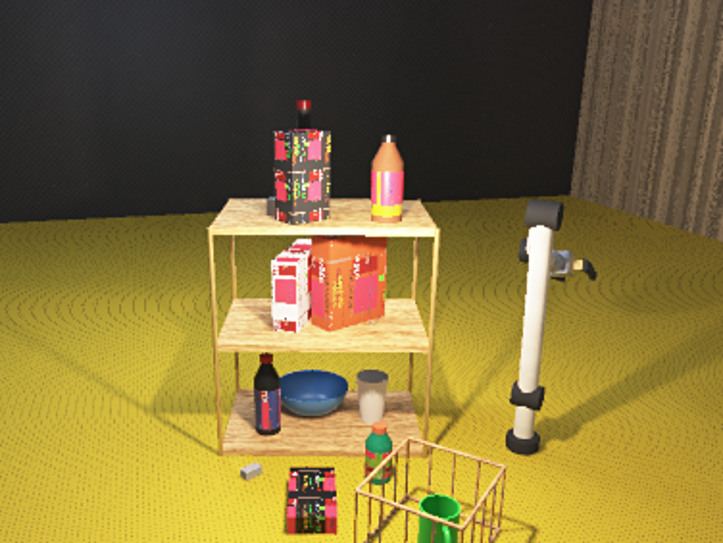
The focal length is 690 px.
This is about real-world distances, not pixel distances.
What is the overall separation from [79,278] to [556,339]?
6.017ft

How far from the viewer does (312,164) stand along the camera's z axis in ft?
4.529

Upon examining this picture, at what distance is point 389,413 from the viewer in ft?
5.528

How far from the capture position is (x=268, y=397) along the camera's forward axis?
1.533m

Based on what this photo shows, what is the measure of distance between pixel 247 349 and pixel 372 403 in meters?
0.349

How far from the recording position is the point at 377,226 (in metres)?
1.388

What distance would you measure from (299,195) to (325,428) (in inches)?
22.28

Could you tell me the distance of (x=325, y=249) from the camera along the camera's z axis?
1.467 meters

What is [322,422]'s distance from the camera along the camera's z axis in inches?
64.11

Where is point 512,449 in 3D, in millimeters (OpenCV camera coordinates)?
(334, 396, 1550)

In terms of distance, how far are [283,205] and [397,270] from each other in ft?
5.132

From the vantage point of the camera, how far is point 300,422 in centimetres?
162.5

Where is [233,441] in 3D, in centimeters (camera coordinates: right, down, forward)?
(-28.8, 38.3, 153.0)

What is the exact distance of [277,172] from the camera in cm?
138.9

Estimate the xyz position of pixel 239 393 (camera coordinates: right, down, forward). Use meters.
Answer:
(-0.316, 0.315, 1.760)

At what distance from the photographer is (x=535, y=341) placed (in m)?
1.474
